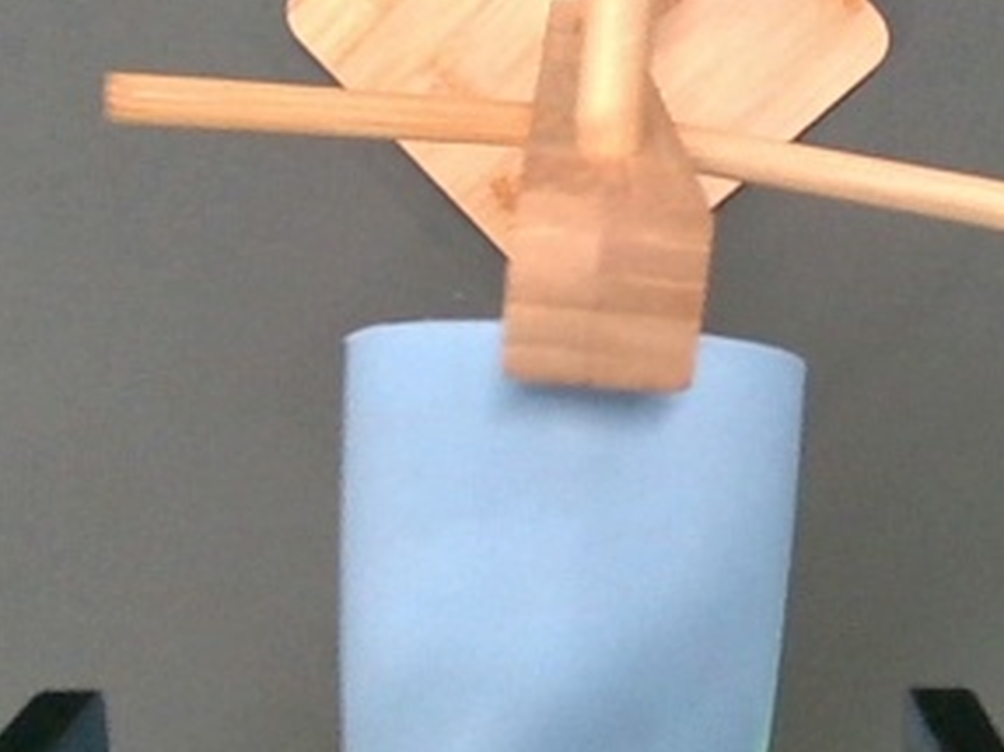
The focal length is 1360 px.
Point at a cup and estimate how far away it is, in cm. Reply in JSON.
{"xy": [564, 554], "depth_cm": 18.9}
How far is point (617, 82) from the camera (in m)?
0.187
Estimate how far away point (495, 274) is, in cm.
52.5
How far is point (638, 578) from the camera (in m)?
0.190
